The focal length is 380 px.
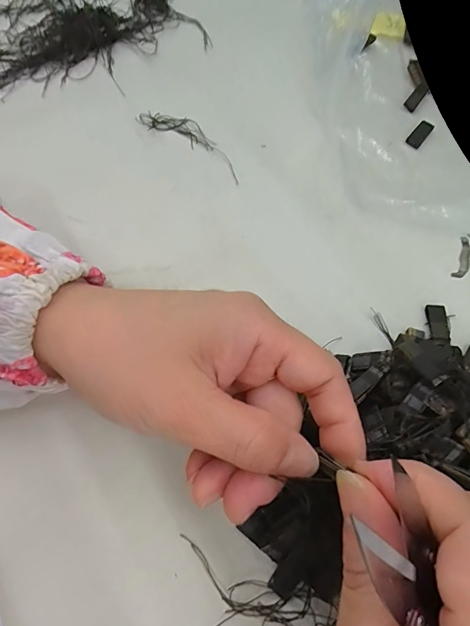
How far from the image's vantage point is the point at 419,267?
0.760 ft

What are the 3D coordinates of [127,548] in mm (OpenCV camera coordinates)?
(-47, 104, 169)

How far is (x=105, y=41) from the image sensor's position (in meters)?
0.289

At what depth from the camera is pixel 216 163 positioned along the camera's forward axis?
255 millimetres

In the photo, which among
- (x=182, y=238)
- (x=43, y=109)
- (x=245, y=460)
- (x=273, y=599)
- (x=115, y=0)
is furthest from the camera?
(x=115, y=0)

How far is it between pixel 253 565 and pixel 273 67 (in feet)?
1.042

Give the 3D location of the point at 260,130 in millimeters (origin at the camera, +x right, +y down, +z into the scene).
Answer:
(18, -129, 269)

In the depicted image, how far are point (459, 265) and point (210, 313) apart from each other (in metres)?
0.178

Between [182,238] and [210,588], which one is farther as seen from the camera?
[182,238]

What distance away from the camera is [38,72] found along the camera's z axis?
27.4 centimetres

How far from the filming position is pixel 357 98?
28.3cm

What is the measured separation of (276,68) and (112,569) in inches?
12.98

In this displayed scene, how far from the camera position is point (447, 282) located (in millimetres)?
227

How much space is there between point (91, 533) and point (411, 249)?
230mm

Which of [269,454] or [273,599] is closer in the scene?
[269,454]

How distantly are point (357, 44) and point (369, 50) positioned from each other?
10 millimetres

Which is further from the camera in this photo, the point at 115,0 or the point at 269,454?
the point at 115,0

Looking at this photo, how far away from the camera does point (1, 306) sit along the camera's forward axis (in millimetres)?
130

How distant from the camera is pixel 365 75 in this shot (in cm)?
29.4

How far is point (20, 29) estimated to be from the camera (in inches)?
11.49

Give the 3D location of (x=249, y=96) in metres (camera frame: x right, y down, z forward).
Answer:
(0.011, -0.158, 0.280)

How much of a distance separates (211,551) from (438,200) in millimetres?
238

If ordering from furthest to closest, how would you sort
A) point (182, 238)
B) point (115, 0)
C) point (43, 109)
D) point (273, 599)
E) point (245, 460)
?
1. point (115, 0)
2. point (43, 109)
3. point (182, 238)
4. point (273, 599)
5. point (245, 460)
